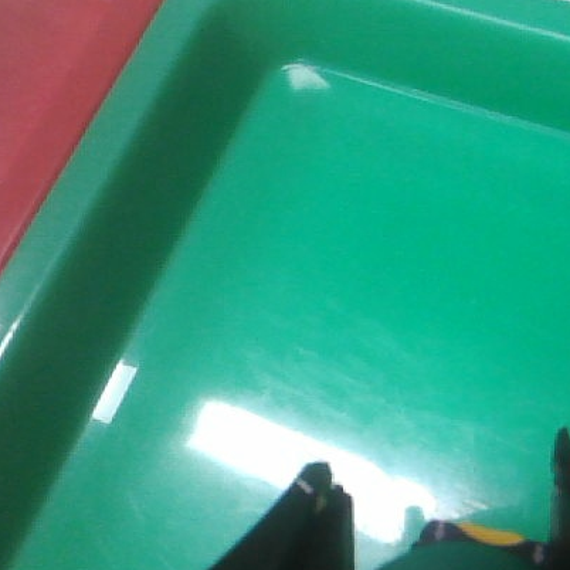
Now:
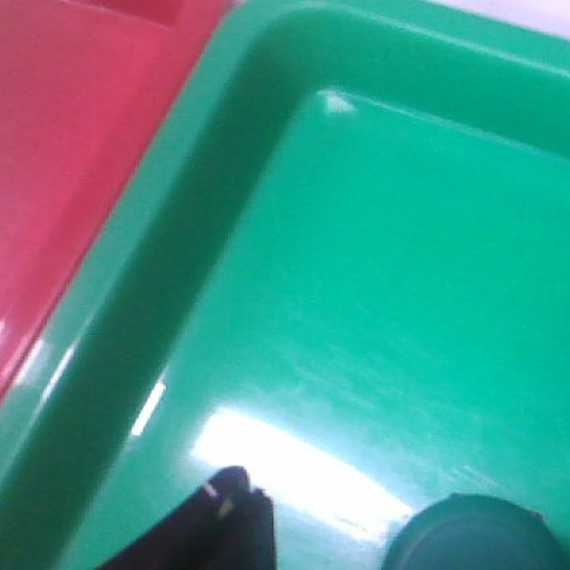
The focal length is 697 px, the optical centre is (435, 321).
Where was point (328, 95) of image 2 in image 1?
[294, 70]
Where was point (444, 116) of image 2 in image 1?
[426, 92]
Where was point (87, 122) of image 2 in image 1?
[28, 105]
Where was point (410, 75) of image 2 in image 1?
[386, 45]
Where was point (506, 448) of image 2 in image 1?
[502, 462]
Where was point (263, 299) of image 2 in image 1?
[223, 298]
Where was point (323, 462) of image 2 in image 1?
hidden
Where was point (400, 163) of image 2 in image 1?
[377, 144]
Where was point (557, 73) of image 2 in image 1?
[552, 36]
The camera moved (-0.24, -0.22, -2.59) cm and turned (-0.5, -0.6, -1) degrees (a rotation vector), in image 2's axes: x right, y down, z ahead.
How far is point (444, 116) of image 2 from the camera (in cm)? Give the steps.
Same point in image 1: (426, 92)
Lens distortion: small
With the camera's turn undone = (426, 92) rotated by (0.5, 0.6, 1) degrees = (437, 85)
Disparity in y = 85 - 116 = -31 px
Pixels from centre = 85 - 321 = -236 px
Depth = (focal length · move down - pixels from centre · move ahead) / disparity = (697 · (-0.22) - (-236) · (-2.59)) / (-31) = (-153.34 - 611.24) / (-31) = -764.58 / (-31) = 24.7 cm
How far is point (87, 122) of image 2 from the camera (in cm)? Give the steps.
Same point in image 1: (28, 105)
Lens distortion: small
With the camera's turn undone = (28, 105) rotated by (0.5, 0.6, 1) degrees = (40, 93)
Disparity in x = 40 - 87 = -47 px
Pixels from centre = 40 - 435 = -395 px
Depth = (focal length · move right - pixels from centre · move ahead) / disparity = (697 · (-0.24) - (-395) · (-2.59)) / (-47) = (-167.28 - 1023.05) / (-47) = -1190.33 / (-47) = 25.3 cm
